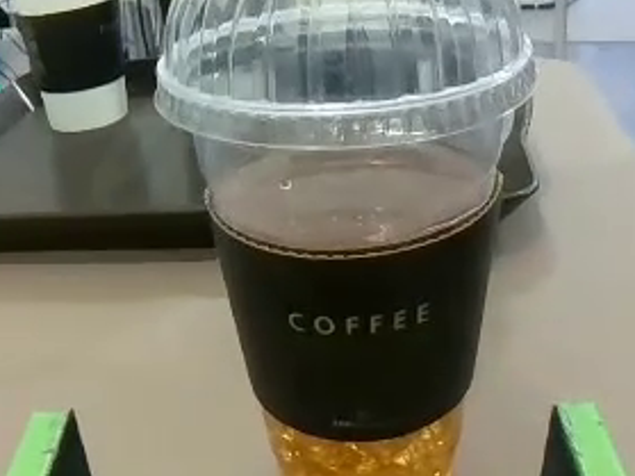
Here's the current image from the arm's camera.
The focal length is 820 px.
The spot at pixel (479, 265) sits 20.8 centimeters from the camera.
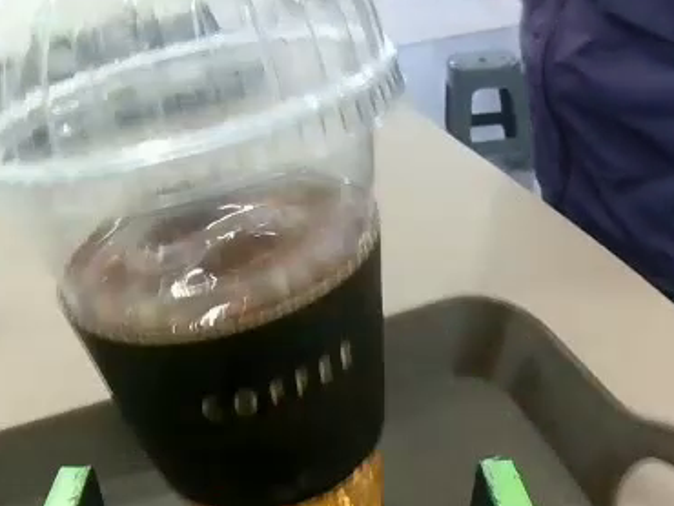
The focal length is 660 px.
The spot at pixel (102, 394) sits 29.2 centimeters from the camera.
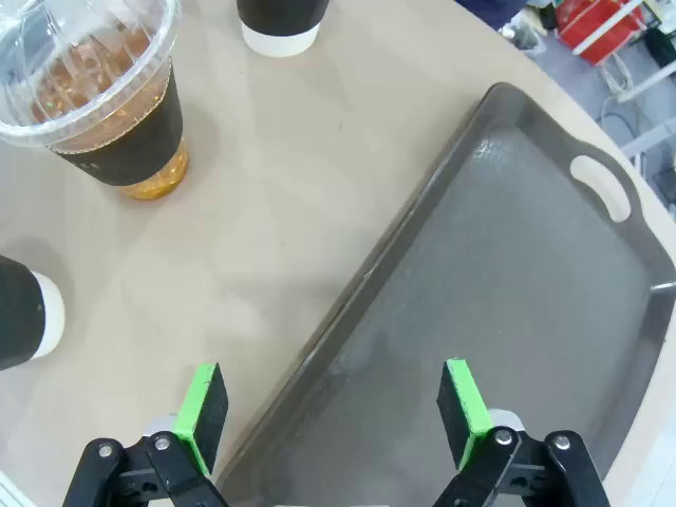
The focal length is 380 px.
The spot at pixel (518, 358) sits 26.8 centimeters from the camera.
